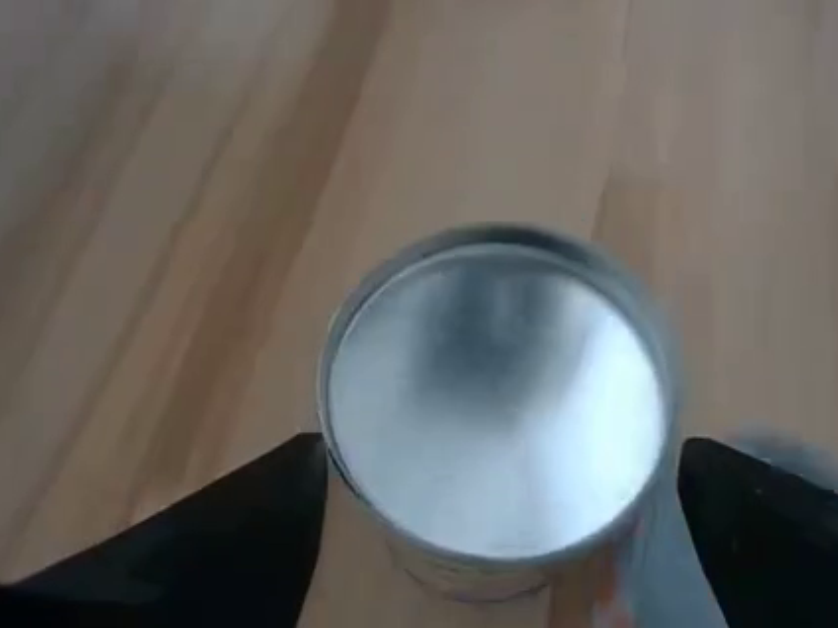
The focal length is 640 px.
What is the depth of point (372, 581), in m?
0.199
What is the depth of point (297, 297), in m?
0.244
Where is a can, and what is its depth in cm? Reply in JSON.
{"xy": [497, 376], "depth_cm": 12.3}
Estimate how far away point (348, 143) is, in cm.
27.8
